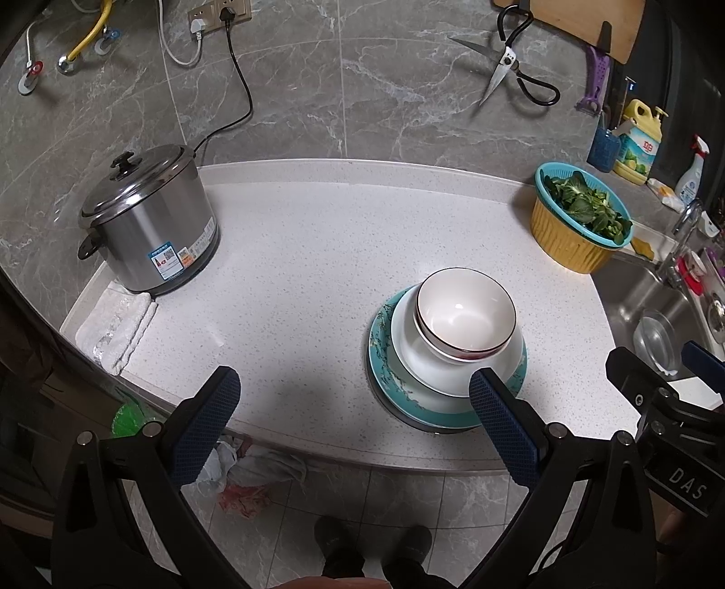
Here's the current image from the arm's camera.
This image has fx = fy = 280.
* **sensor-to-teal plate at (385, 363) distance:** 13 inches
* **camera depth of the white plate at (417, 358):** 11 inches
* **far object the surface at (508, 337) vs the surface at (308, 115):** the surface at (308, 115)
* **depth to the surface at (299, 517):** 32 inches
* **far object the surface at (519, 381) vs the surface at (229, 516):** the surface at (229, 516)
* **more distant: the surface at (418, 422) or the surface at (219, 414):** the surface at (418, 422)
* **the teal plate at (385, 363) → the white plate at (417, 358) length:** 2 inches
